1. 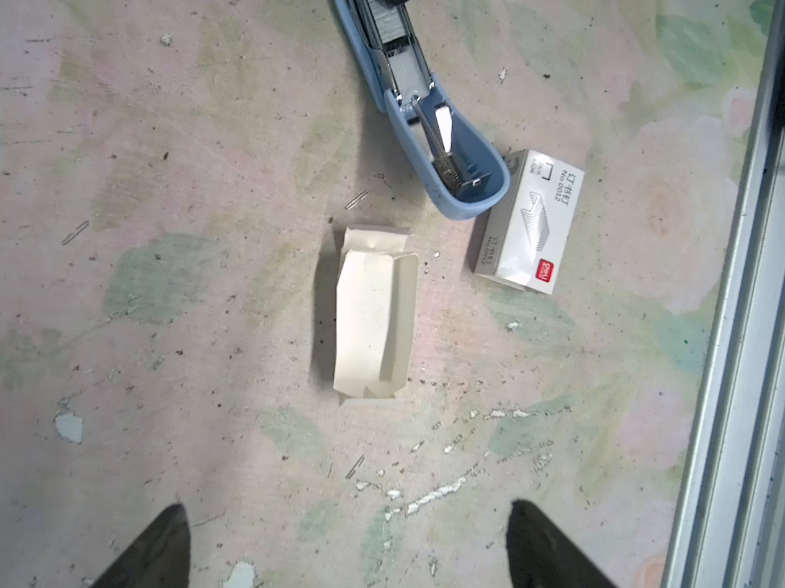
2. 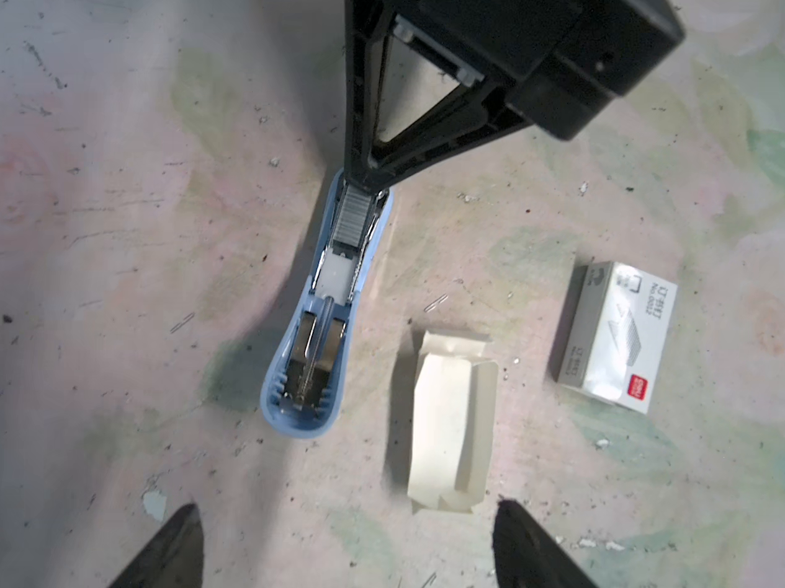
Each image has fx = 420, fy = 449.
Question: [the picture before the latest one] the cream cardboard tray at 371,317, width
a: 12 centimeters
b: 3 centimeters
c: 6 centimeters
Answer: b: 3 centimeters

